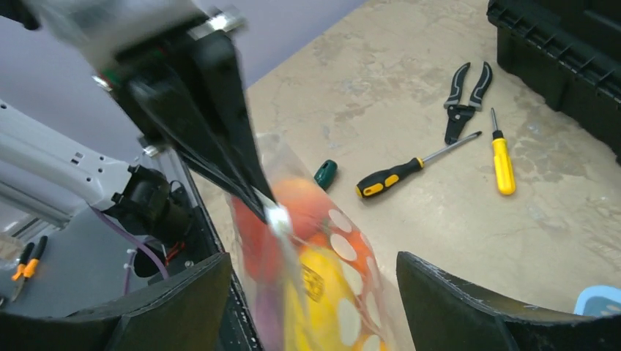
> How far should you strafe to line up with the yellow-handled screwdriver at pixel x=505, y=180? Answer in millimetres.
241 millimeters to the right
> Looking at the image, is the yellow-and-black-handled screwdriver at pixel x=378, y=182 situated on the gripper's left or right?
right
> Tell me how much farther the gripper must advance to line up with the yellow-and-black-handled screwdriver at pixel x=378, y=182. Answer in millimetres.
244 millimeters
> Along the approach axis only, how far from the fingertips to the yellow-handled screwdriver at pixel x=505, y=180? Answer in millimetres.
203 millimeters
